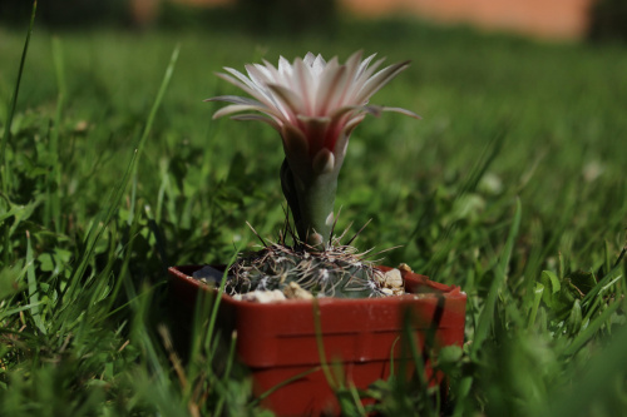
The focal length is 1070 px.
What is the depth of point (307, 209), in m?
0.281
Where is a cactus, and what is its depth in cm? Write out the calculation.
Position in the image: (306, 272)
Edge pixels: (230, 269), (381, 274)
Size in pixels = √((381 - 230)² + (274 - 269)²) = 151 px
Physical size ≈ 4.0 cm
Distance from the camera = focal length × physical size / size in pixels = 1070 × 4.0 / 151 = 28.3 cm
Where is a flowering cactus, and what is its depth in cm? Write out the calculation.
Position in the image: (311, 124)
Edge pixels: (311, 54), (311, 247)
Size in pixels = 247 - 54 = 193 px
Physical size ≈ 4.9 cm
Distance from the camera = focal length × physical size / size in pixels = 1070 × 4.9 / 193 = 27.2 cm
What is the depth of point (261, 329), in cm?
25.5
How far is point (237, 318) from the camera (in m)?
0.256
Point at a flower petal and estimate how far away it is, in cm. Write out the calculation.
Position in the image: (236, 109)
Edge pixels: (213, 113), (263, 108)
Size in pixels = √((263 - 213)² + (113 - 108)²) = 50 px
Physical size ≈ 1.2 cm
Distance from the camera = focal length × physical size / size in pixels = 1070 × 1.2 / 50 = 25.7 cm
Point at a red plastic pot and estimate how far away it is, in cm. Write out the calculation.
Position in the image: (340, 336)
Edge pixels: (179, 308), (463, 328)
Size in pixels = √((463 - 179)² + (328 - 308)²) = 285 px
Physical size ≈ 7.0 cm
Distance from the camera = focal length × physical size / size in pixels = 1070 × 7.0 / 285 = 26.3 cm
